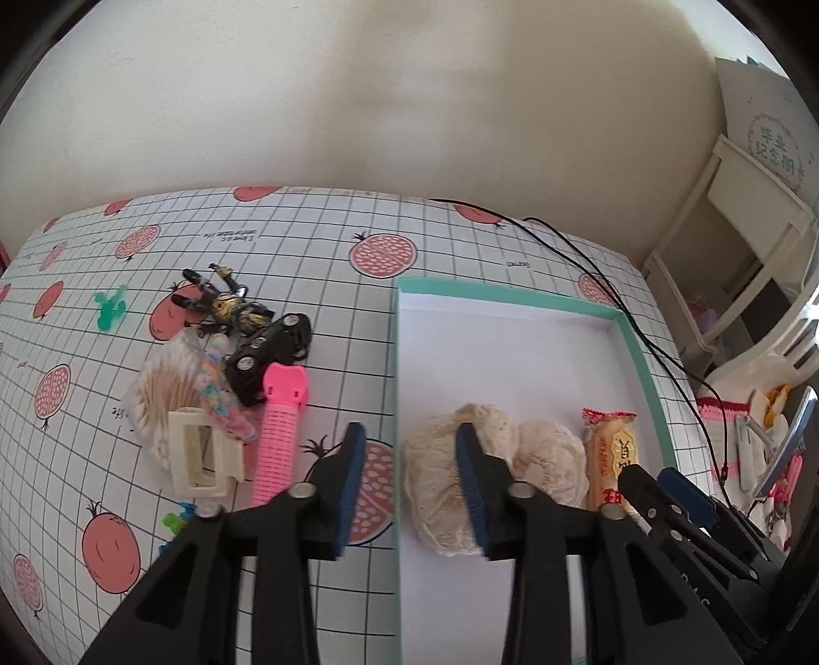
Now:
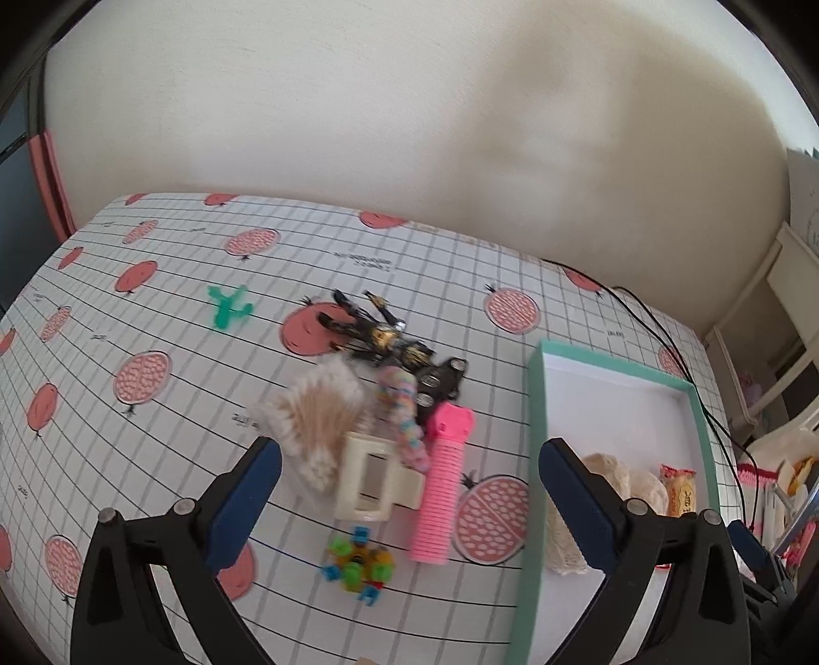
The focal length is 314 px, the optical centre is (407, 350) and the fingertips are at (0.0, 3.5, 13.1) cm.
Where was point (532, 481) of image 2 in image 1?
[395, 443]
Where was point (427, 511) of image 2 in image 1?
[259, 484]
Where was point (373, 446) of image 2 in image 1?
[187, 417]
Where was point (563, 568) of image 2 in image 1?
[442, 549]
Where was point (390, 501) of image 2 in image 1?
[224, 474]
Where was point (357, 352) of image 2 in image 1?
[204, 326]
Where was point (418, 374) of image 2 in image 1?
[251, 337]
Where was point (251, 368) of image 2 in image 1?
[126, 362]
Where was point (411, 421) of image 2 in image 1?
[211, 386]
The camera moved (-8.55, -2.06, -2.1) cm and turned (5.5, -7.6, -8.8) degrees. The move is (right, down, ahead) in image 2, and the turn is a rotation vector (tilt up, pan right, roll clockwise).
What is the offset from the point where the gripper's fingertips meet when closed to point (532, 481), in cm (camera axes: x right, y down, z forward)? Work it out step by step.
Same point in image 1: (395, 443)
Lens distortion: too large to triangulate
Estimated depth ≈ 20.3 cm
Right of the camera ≈ 9.1 cm
Down from the camera ≈ 9.6 cm
From the fingertips = (right, down, depth) − fingertips = (9.1, 9.6, 20.3) − (0.0, 3.5, 13.1) = (9.1, 6.1, 7.2) cm
Would closing now pinch that exact spot? no
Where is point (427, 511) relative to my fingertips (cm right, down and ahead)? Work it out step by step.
Same point in image 1: (259, 484)
Lens distortion: too large to triangulate
Estimated depth ≈ 17.0 cm
Right of the camera ≈ 1.2 cm
Down from the camera ≈ 9.6 cm
From the fingertips = (right, down, depth) − fingertips = (1.2, 9.6, 17.0) − (0.0, 3.5, 13.1) = (1.2, 6.1, 3.9) cm
Would closing now pinch that exact spot? no
